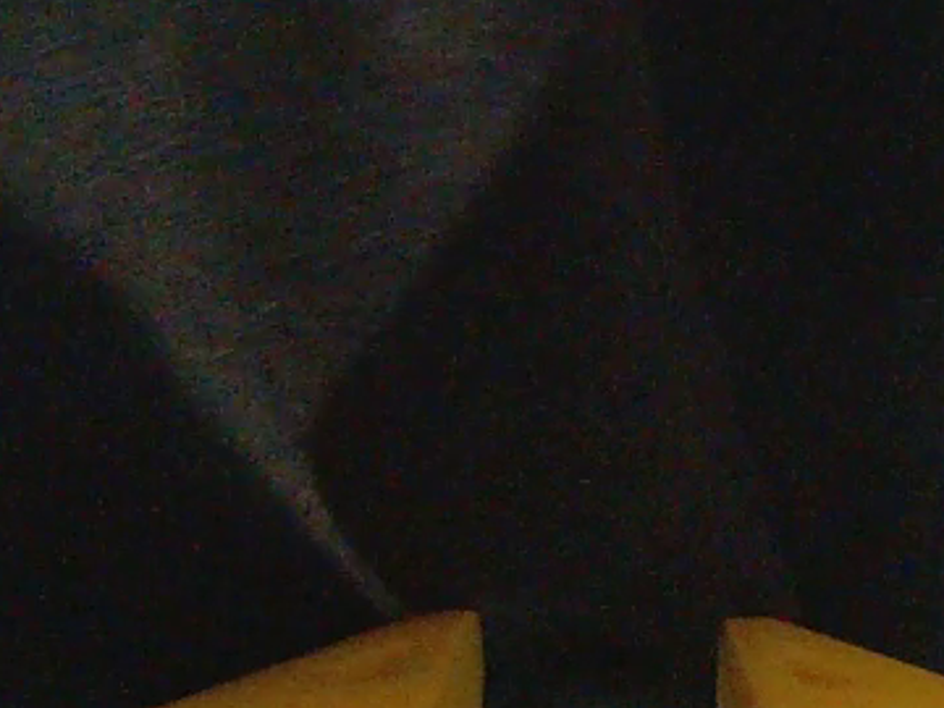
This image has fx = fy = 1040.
**Question:** How big is the gap between the gripper tips and the dark cloth at x=274, y=43, in inches? Return JSON.
**Answer:** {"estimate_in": 2.5}

